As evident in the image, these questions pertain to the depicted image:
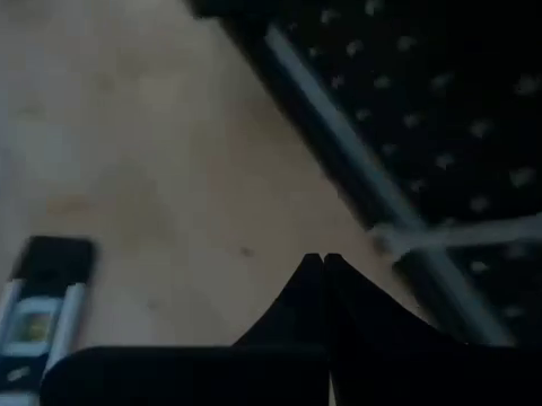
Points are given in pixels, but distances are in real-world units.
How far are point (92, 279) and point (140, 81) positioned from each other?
172 mm

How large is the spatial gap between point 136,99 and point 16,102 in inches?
3.56

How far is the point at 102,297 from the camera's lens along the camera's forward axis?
0.25 meters

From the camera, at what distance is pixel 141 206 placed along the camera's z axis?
0.904 feet

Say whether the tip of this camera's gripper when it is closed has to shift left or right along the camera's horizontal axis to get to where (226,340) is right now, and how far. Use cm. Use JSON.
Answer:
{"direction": "left", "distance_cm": 4.4}

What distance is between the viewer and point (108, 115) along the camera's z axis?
30.5 centimetres

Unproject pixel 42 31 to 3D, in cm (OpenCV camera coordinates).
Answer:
(-20.2, -15.2, 33.2)

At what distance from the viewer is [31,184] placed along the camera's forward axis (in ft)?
0.89

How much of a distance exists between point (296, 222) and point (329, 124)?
0.260 ft

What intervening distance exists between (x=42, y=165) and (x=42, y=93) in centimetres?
6.9

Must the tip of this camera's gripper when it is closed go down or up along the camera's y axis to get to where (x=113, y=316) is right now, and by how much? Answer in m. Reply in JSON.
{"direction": "down", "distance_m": 0.054}

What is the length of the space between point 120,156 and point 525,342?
307 millimetres

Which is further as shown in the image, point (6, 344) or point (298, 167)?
point (298, 167)

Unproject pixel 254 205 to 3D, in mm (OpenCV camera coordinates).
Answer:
(-12, 2, 288)

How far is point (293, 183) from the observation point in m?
0.30

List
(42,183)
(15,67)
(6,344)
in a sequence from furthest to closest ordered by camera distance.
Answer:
(15,67), (42,183), (6,344)

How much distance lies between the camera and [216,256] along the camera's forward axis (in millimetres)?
267

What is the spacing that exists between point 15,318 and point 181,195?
0.421 ft

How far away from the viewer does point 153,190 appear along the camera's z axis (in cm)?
28.3

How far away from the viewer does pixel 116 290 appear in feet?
0.82

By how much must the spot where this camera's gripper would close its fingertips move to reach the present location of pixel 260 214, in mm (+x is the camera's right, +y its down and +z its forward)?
(-23, -10, 177)

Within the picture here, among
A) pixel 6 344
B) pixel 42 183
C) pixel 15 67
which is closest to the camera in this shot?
pixel 6 344

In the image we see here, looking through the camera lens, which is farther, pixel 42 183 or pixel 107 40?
pixel 107 40

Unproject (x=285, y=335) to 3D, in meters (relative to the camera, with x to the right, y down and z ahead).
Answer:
(0.002, 0.022, 0.061)

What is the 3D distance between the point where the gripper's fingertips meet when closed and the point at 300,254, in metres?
0.17

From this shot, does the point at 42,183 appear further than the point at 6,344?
Yes

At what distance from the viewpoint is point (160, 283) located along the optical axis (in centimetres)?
25.4
